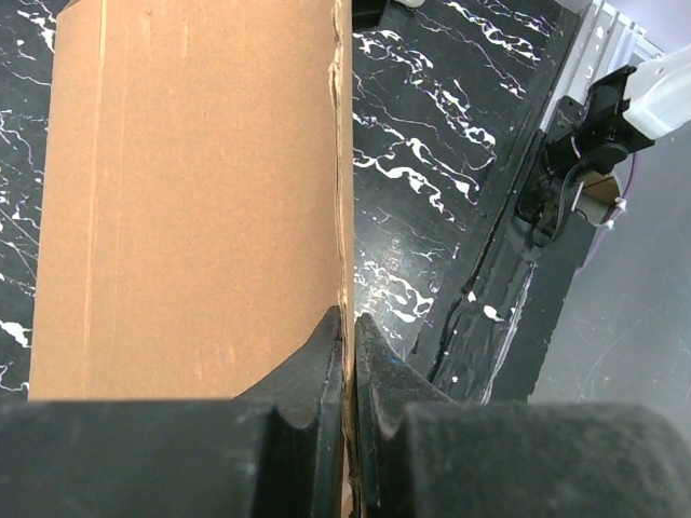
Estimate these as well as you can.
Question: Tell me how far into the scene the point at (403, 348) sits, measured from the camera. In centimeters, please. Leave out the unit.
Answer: 51.0

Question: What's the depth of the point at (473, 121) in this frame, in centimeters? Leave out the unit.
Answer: 59.5

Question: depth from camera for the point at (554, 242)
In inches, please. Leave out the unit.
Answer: 23.1

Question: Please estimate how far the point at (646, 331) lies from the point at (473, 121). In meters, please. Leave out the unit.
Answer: 0.357

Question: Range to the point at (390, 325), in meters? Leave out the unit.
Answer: 0.511

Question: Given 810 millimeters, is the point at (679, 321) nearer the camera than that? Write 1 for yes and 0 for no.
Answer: 1

